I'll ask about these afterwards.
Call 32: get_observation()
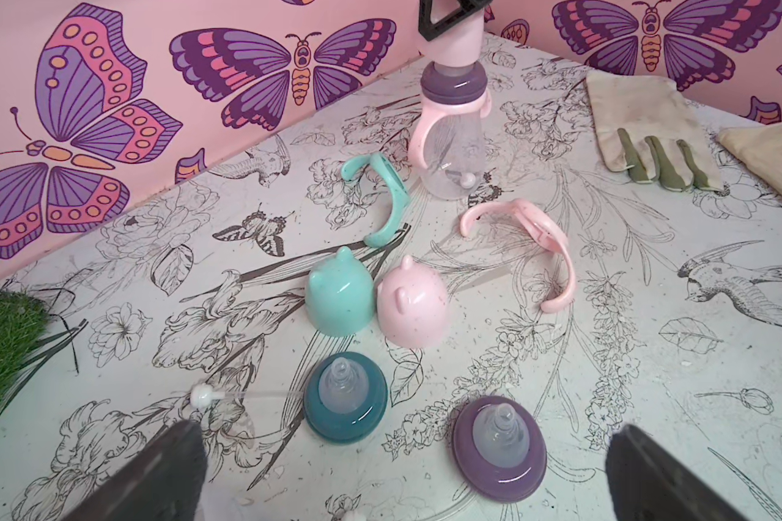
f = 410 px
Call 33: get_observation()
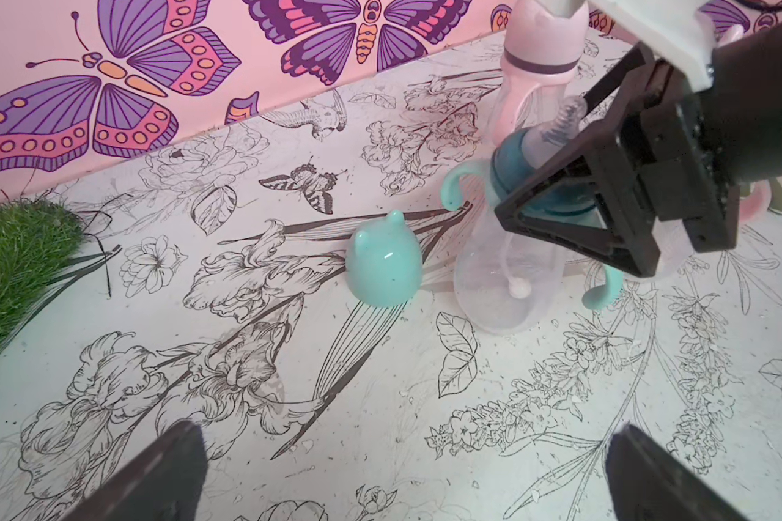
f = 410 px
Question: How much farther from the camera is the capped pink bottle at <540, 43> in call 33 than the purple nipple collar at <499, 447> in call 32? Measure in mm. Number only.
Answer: 58

